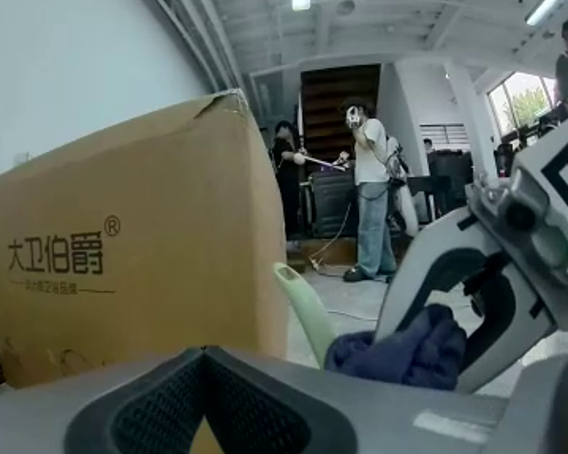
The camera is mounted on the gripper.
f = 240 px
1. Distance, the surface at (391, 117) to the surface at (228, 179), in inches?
Around 155.5 in.
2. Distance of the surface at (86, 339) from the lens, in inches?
Looks like 12.1 in.
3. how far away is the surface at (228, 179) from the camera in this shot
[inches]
Depth: 12.5 in.
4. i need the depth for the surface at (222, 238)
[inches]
About 12.4 in from the camera.
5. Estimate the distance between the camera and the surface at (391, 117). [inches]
About 138.0 in from the camera.
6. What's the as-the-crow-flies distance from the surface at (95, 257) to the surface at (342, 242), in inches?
Best guess: 107.5 in.
